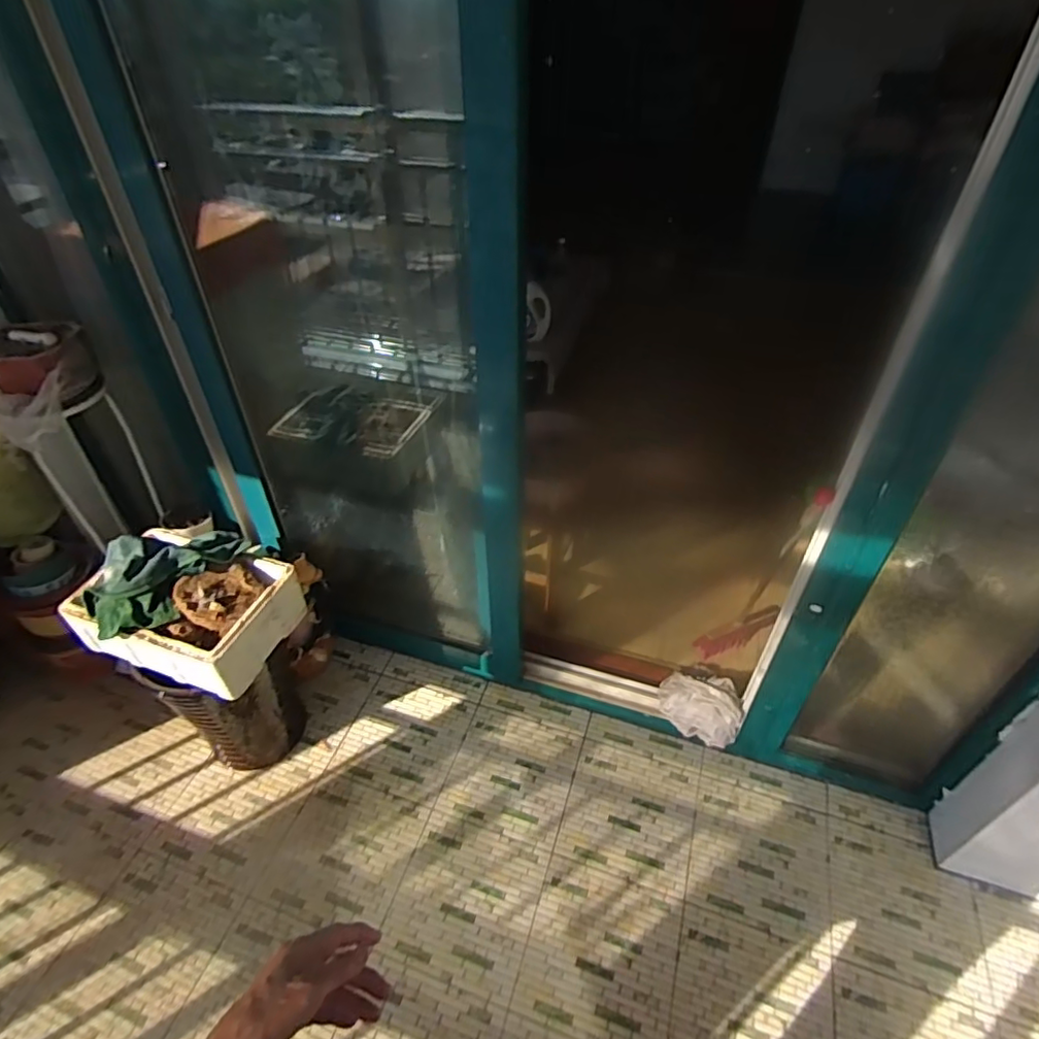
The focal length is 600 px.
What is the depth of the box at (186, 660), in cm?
126.8
